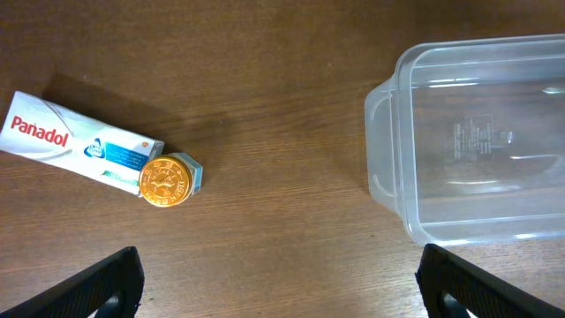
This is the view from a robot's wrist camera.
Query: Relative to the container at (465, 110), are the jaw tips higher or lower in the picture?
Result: Lower.
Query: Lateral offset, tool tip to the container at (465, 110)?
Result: Right 18.3 centimetres.
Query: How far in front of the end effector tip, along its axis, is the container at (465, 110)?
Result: 20.8 centimetres.
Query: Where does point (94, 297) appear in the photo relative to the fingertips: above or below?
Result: Below.
